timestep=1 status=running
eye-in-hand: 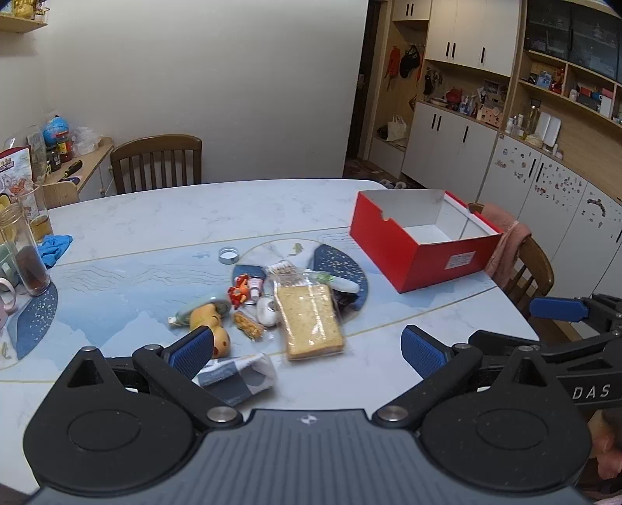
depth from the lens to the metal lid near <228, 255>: 550 millimetres
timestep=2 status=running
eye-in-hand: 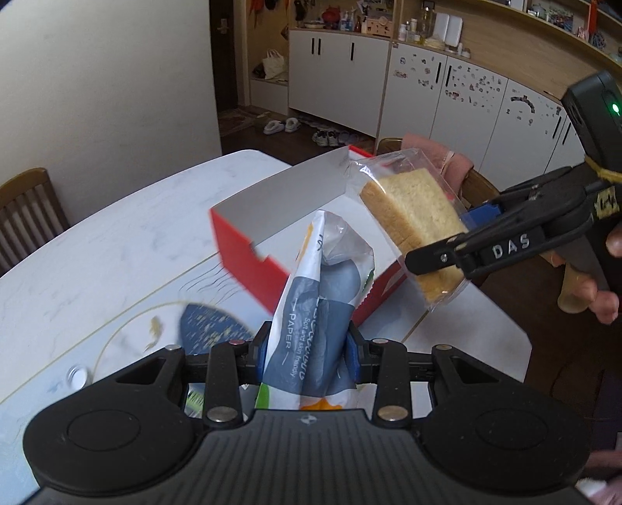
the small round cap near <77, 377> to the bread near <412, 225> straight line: 434 millimetres
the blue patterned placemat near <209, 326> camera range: 361 millimetres
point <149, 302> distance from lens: 378 millimetres
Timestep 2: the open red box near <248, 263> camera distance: 342 millimetres
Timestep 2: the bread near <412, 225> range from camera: 191 millimetres
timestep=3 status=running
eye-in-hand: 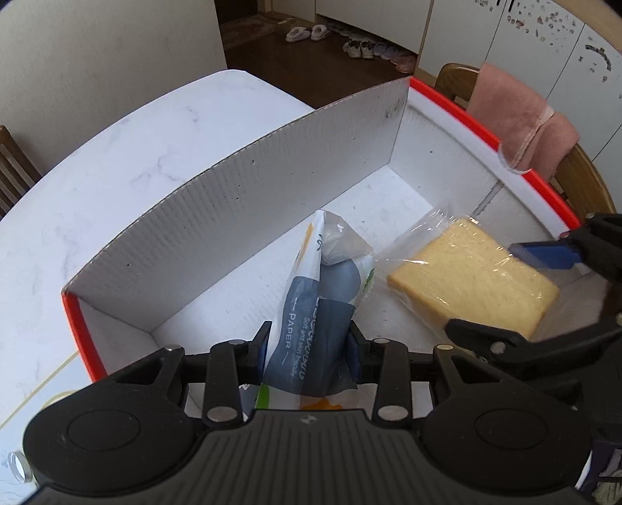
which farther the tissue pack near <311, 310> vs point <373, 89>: point <373, 89>
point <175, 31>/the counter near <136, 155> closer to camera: the counter near <136, 155>
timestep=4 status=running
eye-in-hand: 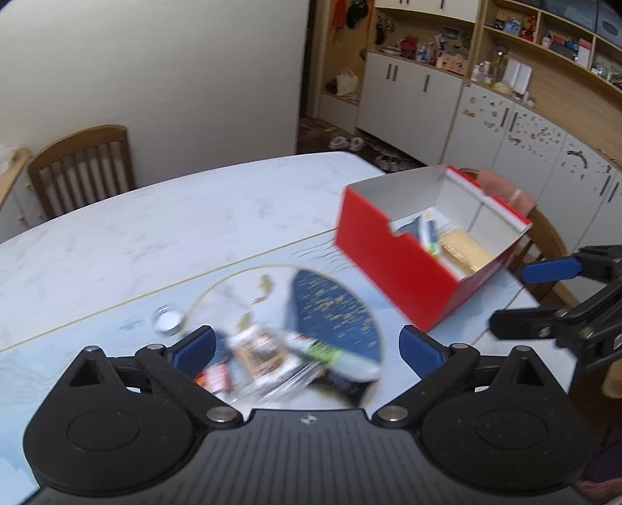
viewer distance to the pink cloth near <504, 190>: 685 millimetres
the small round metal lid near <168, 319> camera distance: 334 millimetres
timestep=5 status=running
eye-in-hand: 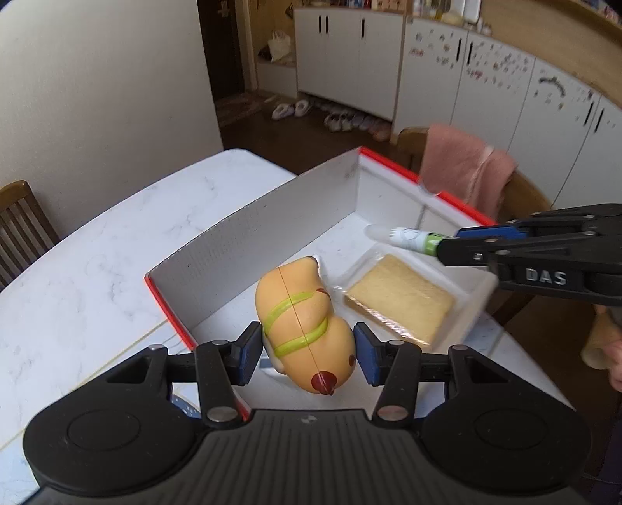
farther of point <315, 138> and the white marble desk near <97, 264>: point <315, 138>
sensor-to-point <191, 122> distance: 1119 millimetres
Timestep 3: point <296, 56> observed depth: 1719 millimetres
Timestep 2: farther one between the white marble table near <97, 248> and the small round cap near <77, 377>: the white marble table
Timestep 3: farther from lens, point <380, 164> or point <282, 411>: point <380, 164>
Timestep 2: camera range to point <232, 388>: 73 millimetres
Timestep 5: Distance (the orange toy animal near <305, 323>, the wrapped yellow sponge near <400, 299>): 188 millimetres
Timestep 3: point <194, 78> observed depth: 972 millimetres
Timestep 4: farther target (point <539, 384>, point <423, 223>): point <423, 223>
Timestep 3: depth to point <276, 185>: 191 millimetres
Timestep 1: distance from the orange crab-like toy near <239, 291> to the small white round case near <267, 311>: 63 millimetres
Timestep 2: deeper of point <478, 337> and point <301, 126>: point <301, 126>
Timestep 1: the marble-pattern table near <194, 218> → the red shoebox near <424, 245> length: 512 millimetres
